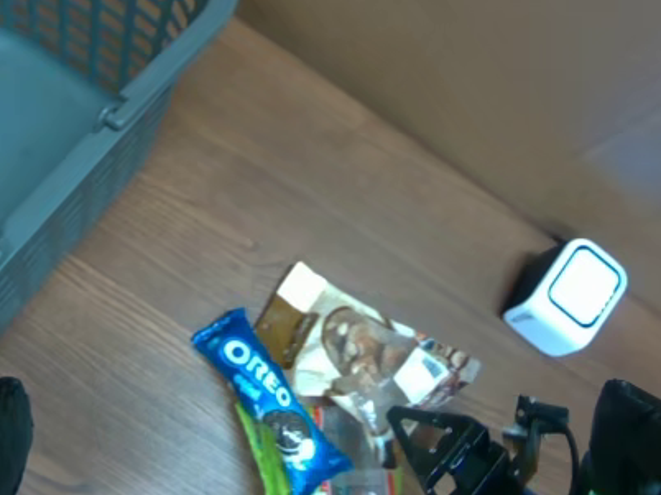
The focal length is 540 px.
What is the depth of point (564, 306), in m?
0.634
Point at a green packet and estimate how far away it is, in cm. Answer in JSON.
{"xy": [359, 492], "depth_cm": 52.0}
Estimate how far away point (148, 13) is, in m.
0.455
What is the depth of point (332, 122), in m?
0.700
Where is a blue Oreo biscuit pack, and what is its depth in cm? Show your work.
Pixel: (227, 342)
Edges: (219, 320), (322, 481)
Span in the image = √((322 − 219)² + (481 − 320)²) = 191 px
True span ≈ 18.0 cm
Distance from the camera = focal length × true span / span in the image = 540 × 18.0 / 191 = 50.9 cm
